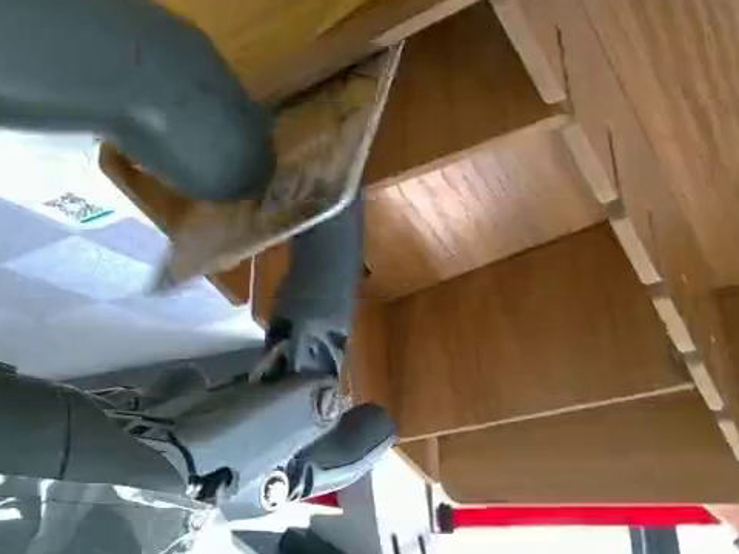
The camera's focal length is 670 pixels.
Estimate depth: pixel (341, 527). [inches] 48.5 inches
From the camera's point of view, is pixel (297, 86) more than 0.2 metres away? no
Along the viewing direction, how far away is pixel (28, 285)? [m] 2.382 metres
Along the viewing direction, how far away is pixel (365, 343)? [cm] 23.8 centimetres
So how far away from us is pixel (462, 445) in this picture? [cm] 24.9 centimetres
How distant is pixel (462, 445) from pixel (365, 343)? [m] 0.052 metres
